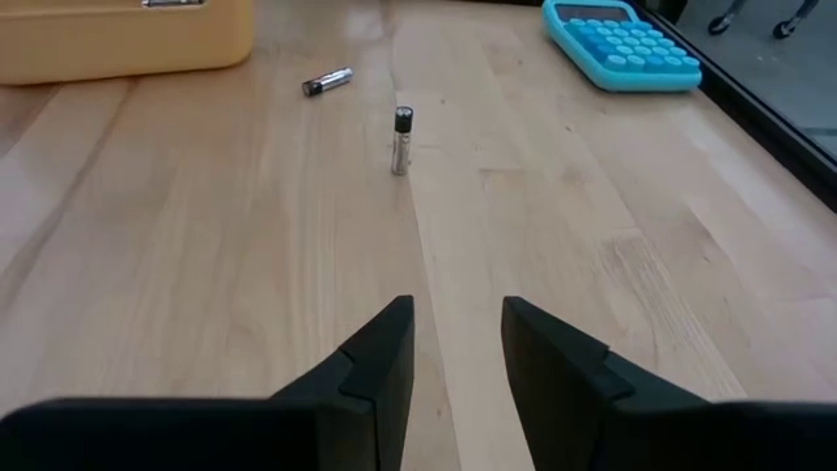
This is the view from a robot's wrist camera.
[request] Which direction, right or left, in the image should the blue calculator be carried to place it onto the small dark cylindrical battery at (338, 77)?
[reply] left
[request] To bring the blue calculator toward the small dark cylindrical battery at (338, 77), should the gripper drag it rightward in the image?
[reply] no
